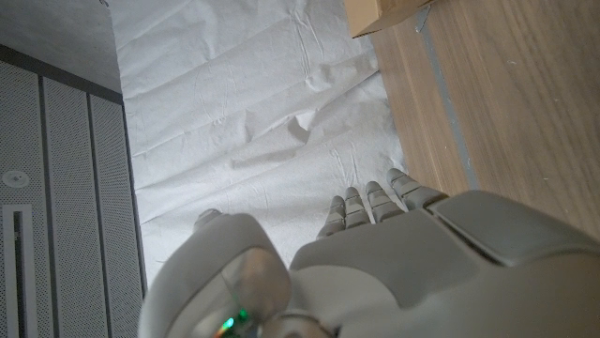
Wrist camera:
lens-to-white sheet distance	63.2 centimeters
